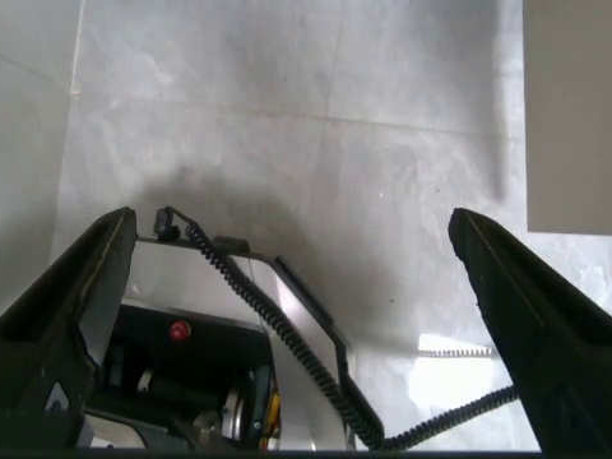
which of the spot at pixel (421,426) and the spot at pixel (195,276) does the camera see from farther away
=> the spot at pixel (421,426)
Checking: how far is the spot at pixel (532,61) from my camera right now?
=> 55.4 centimeters
how far away is the spot at pixel (291,24) from the camera in this shot
=> 78.7 centimeters
For this image, is the spot at pixel (217,203) less than 50 centimeters away from the camera? True or false?
=> false
